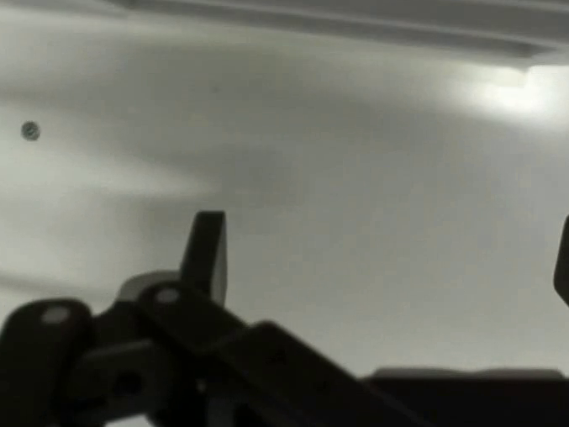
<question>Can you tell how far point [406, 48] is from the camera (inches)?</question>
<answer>Approximately 9.1 inches</answer>
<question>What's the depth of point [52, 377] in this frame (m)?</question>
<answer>Approximately 0.091 meters</answer>
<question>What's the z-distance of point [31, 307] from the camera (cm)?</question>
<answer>Approximately 10.7 centimeters</answer>
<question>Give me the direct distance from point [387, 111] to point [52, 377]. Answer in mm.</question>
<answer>Approximately 174 millimeters</answer>
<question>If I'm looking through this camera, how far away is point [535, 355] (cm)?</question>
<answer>Approximately 24.5 centimeters</answer>
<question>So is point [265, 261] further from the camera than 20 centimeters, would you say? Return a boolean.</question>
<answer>True</answer>
